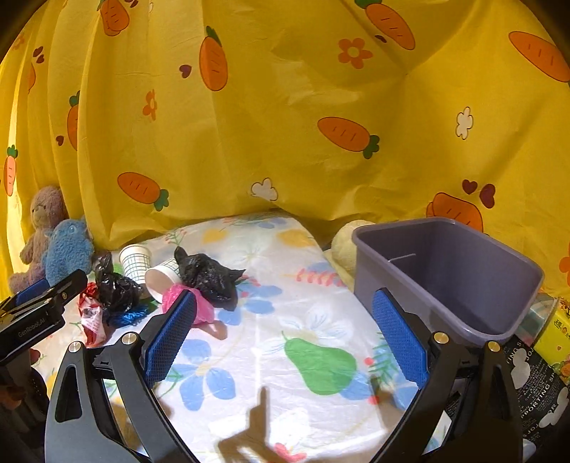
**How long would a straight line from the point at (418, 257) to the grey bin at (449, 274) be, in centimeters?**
about 7.9cm

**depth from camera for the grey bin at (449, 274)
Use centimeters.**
about 31.2cm

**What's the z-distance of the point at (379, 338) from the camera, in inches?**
about 8.1in

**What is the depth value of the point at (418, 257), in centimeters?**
about 32.7cm

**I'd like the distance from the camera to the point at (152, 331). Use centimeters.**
about 7.0cm

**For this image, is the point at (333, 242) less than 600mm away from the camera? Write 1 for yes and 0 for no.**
1

